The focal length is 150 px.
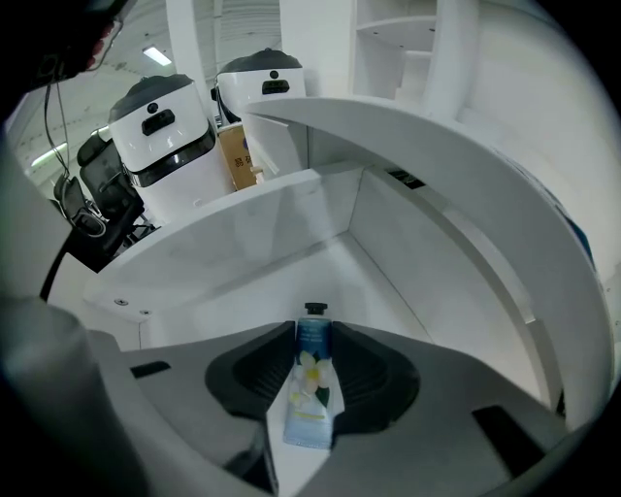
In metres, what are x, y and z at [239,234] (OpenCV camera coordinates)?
(-0.054, -0.012, 0.102)

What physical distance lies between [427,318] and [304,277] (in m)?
0.120

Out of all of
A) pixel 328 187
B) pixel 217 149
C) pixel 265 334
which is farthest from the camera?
pixel 217 149

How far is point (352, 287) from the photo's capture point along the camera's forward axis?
0.134 m

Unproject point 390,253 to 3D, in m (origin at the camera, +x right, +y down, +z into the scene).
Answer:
(0.070, 0.003, 0.121)

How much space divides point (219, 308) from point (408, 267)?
17.3 centimetres

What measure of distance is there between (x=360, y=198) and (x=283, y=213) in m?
0.072

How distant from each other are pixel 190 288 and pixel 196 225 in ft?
0.232

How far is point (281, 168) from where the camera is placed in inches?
6.34

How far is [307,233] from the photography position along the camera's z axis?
0.139 m

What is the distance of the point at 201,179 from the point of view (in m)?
0.674

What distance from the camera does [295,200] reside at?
4.16 inches

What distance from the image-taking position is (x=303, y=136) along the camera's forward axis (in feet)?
0.318

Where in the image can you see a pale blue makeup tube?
(311, 383)

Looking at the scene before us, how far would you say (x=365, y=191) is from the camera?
0.390 ft

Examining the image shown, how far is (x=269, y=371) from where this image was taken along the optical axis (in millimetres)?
65

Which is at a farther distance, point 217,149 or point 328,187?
point 217,149

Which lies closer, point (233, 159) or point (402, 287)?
point (402, 287)
